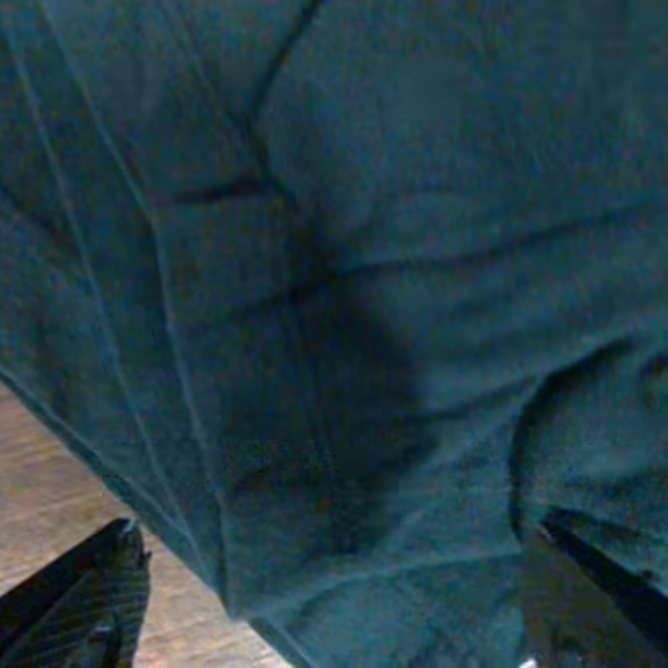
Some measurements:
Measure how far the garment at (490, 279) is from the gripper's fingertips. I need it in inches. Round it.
3

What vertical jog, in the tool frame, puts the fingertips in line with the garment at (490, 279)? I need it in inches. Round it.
up by 1

